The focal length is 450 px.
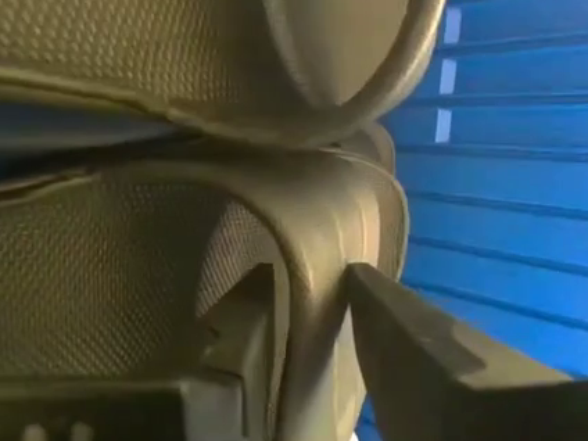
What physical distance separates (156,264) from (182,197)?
0.017 meters

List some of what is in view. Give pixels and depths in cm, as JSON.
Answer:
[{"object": "black slide", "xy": [28, 315], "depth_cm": 8.8}]

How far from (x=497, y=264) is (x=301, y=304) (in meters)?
0.234

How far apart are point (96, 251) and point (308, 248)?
0.047 meters

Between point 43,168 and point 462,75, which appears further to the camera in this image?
point 462,75

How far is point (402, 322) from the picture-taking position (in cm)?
7.7

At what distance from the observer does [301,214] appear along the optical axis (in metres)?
0.102

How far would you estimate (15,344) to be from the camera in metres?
0.088

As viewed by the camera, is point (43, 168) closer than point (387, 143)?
Yes

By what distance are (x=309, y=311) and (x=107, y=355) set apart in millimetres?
49

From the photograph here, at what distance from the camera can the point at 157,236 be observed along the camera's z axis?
0.105 m

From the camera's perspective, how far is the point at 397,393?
78mm

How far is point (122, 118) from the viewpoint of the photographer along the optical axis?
8.7cm

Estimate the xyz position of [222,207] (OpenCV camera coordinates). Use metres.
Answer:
(-0.019, -0.003, 0.115)

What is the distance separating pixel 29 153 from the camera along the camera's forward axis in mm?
81

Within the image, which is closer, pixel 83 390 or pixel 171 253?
pixel 83 390

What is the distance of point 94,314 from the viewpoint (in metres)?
0.098

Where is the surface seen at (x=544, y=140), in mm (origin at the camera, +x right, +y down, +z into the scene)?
(142, -46, 265)
